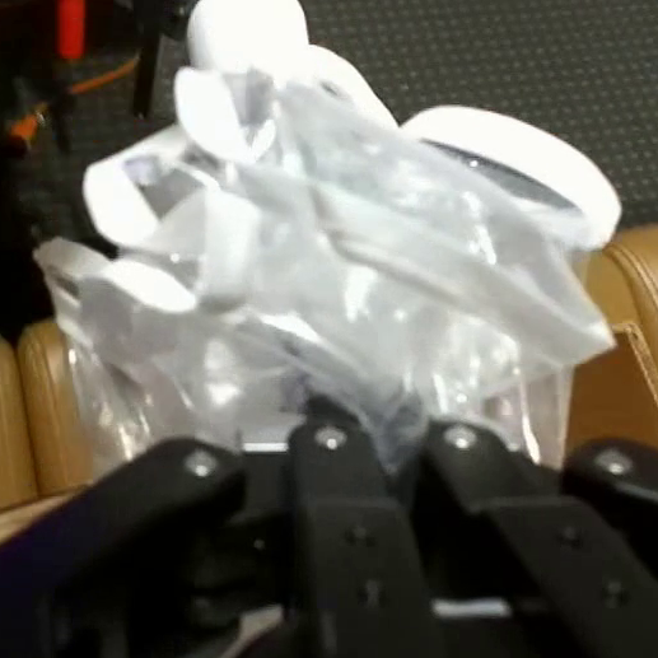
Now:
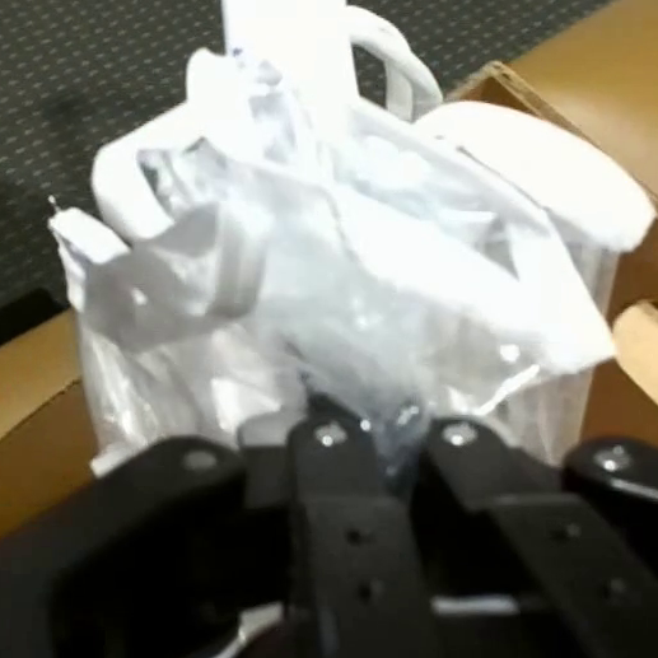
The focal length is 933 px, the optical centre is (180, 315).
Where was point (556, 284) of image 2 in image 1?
moved
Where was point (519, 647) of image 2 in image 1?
on the gripper
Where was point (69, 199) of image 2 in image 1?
hidden
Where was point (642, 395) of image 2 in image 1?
hidden
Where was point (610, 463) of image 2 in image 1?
on the gripper
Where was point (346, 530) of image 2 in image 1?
on the gripper
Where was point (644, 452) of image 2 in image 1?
on the gripper
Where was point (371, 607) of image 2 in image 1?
on the gripper
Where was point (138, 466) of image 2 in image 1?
on the gripper
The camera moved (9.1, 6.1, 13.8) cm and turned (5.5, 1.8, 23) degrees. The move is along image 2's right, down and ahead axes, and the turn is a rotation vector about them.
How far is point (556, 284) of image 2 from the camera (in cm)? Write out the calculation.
Match in image 1: it moved, so can't triangulate
Depth by eye ≈ 14.9 cm
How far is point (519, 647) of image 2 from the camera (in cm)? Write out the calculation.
Match in image 1: it moves with the camera, so can't triangulate
Depth by eye ≈ 9.2 cm
